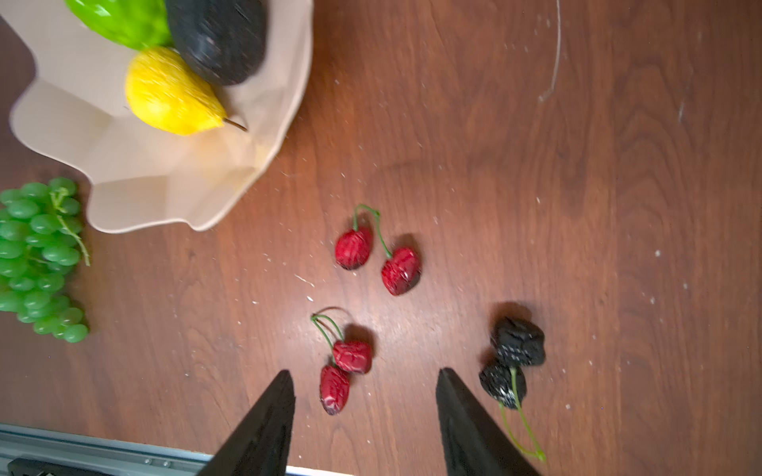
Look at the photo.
**Question:** With the camera turning rightward, would whatever is at the centre of the current view leave the shot earlier or later than the dark avocado at pixel 218,30?
**Answer:** later

**Question:** A puck slides from the fruit bowl at pixel 162,177 horizontally toward the left border of the image. Will it go over the image's central vertical line?
**Answer:** no

